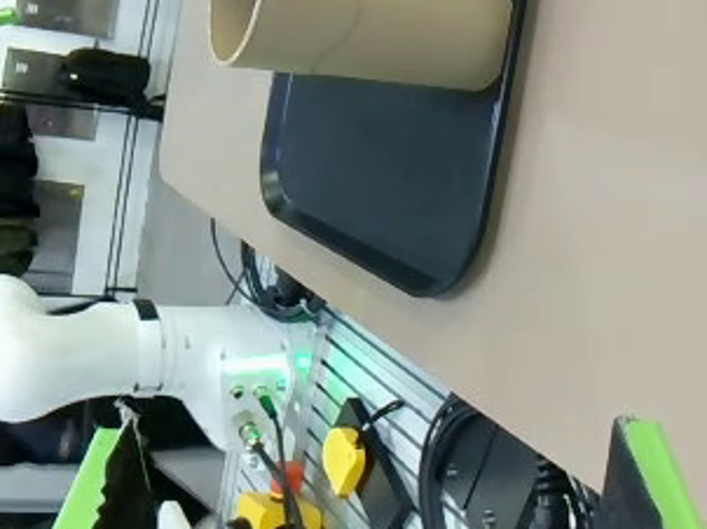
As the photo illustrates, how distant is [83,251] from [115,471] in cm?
444.3

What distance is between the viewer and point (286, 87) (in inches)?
29.26

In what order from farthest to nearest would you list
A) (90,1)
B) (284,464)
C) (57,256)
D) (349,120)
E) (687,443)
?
(57,256) → (90,1) → (284,464) → (349,120) → (687,443)

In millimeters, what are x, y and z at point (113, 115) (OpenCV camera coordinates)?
(-1238, -755, 4209)

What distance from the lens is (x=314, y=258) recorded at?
0.677 metres

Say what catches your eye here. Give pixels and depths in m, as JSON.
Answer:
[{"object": "tray", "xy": [408, 155], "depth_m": 0.560}]

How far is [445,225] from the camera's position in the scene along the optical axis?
1.703 feet

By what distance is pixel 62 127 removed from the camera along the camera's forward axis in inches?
161.94

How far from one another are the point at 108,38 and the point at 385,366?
3659mm

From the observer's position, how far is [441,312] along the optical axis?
52.0cm

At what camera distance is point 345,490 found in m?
0.850

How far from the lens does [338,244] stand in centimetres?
62.3

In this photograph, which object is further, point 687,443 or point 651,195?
point 651,195

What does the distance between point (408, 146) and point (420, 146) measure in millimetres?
14

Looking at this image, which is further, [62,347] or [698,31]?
[62,347]

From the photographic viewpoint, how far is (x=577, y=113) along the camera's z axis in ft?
1.379

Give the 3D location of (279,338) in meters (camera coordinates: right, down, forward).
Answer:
(-0.088, 0.089, 1.012)

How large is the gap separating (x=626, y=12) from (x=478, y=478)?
16.89 inches
